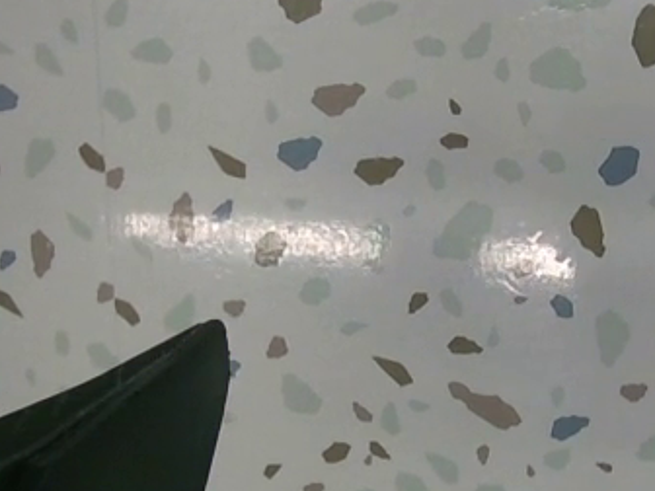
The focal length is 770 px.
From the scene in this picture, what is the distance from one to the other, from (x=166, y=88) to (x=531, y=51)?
0.144m

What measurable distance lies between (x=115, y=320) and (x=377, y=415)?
122 millimetres

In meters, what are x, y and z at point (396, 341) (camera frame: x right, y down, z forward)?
(0.028, 0.038, 0.306)

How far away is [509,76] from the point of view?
26.7 cm

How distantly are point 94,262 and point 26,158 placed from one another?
5.2 centimetres

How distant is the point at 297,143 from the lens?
302 mm

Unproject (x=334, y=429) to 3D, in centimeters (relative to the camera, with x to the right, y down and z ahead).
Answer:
(0.3, 7.7, 32.5)

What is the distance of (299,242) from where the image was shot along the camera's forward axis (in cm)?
31.1

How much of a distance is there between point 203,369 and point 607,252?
0.586 ft

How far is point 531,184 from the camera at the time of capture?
0.273m

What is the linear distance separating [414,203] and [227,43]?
0.094 m

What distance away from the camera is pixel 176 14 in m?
0.307

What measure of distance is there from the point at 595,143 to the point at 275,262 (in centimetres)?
13.5

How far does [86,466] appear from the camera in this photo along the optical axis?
9.8cm

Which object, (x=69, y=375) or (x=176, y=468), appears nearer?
(x=176, y=468)

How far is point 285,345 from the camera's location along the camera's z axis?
324 millimetres

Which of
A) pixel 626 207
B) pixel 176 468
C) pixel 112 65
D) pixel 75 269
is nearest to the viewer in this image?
pixel 176 468

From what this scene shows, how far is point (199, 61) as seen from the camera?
12.15 inches

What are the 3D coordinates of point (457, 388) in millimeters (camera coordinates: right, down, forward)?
(52, 57, 301)

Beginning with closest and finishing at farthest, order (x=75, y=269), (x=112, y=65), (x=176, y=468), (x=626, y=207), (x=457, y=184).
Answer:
(x=176, y=468) < (x=626, y=207) < (x=457, y=184) < (x=112, y=65) < (x=75, y=269)

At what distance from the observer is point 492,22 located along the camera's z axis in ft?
0.869

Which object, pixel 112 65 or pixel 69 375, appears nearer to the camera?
pixel 112 65

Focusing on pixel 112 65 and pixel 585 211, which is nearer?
pixel 585 211
